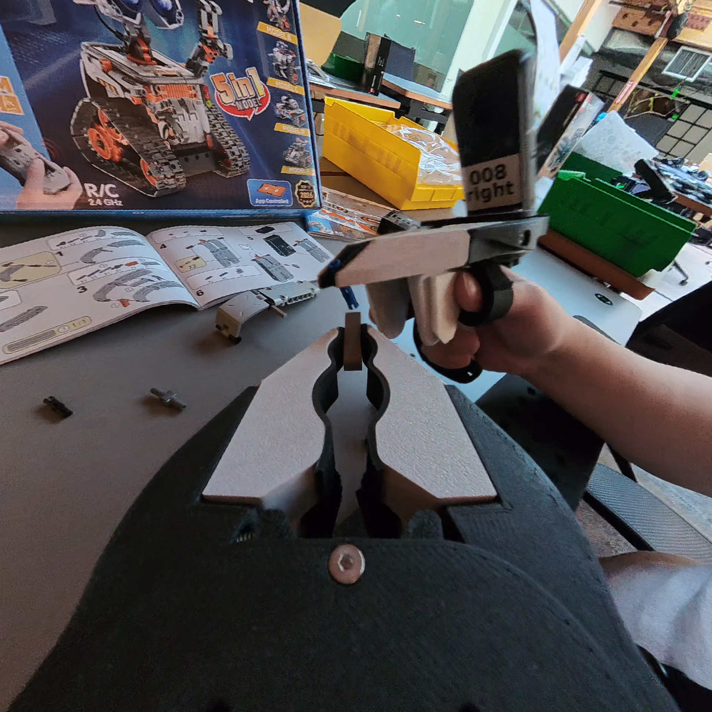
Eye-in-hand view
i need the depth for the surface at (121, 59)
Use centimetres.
around 25.6 cm
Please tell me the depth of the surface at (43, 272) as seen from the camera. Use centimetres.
around 23.3 cm
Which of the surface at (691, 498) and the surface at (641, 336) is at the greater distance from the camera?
the surface at (691, 498)
